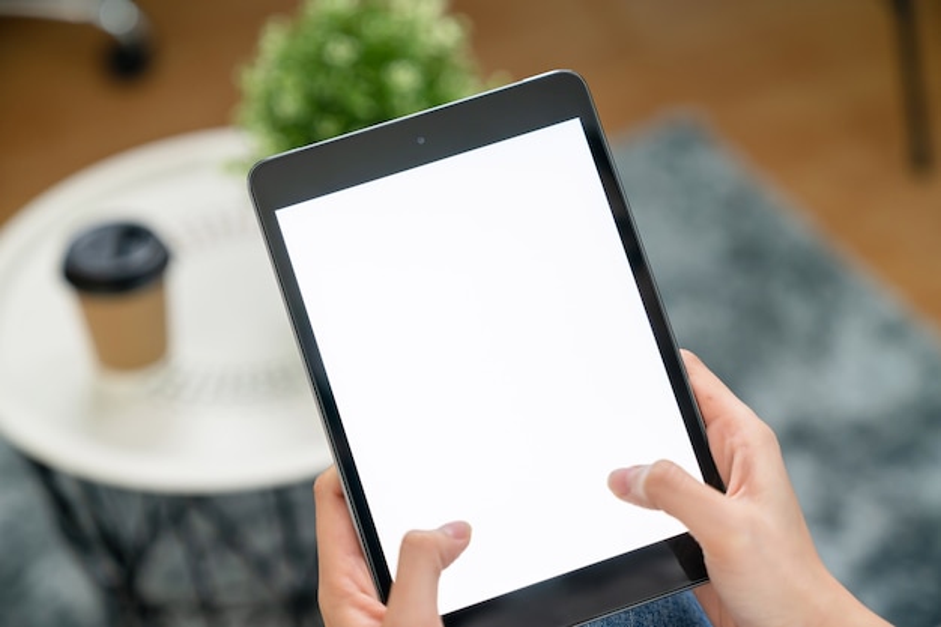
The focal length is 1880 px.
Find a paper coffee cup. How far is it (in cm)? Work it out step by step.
Position in the image: (121, 292)
Opposite edges: (107, 223), (136, 367)
Apparent size = sqrt((136 - 107)^2 + (367 - 223)^2) = 147 px
Actual size: about 9.6 cm
Depth = focal length * actual size / apparent size = 1880 * 9.6 / 147 = 122.8 cm
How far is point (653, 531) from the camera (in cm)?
83.0
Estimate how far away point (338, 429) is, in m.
0.82
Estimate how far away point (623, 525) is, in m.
0.83
